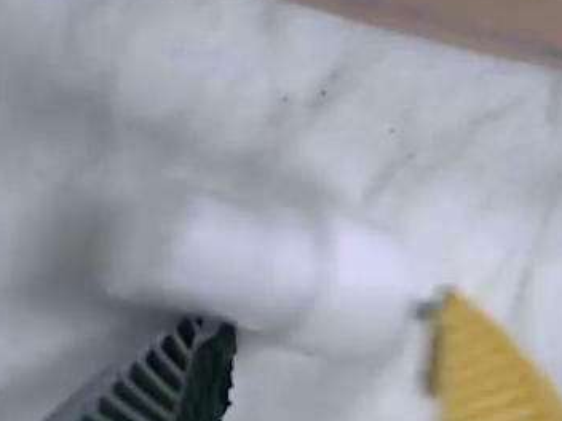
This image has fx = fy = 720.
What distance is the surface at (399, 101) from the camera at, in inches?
4.7 in
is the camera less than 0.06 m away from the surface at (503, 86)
nope
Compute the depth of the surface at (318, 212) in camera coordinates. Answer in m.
0.119 m
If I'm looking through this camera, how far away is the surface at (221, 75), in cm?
11.2 cm
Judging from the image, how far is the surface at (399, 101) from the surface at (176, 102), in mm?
37 mm
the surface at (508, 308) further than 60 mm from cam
yep
